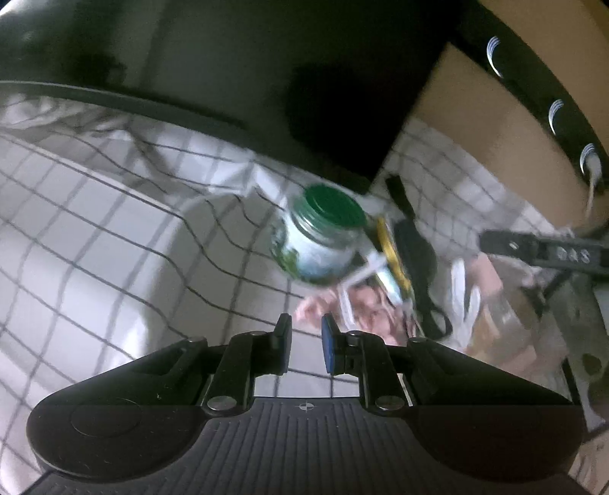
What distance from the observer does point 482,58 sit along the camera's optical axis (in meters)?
0.273

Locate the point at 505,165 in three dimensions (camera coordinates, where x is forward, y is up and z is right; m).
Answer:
(0.379, 0.144, 0.333)

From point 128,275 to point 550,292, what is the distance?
0.731m

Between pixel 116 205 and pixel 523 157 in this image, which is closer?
pixel 116 205

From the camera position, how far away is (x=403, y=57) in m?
0.201

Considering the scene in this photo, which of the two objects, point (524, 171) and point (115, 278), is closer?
point (115, 278)

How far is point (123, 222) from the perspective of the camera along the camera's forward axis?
7.61 inches

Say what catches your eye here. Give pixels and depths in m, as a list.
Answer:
- checked cloth (94,236): 0.177 m
- green-lidded jar (318,240): 0.247 m

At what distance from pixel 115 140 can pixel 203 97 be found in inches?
5.41

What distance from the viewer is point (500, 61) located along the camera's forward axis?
10.51 inches

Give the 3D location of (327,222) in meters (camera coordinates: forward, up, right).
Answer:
(0.240, 0.025, 0.018)

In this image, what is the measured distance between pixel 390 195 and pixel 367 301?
0.159 meters

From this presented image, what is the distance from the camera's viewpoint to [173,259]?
0.201 m

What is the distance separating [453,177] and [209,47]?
0.362 meters

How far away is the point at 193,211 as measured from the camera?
0.765 ft

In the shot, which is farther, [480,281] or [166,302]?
[480,281]

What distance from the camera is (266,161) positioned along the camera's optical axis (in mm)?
331

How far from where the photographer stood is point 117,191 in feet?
0.665
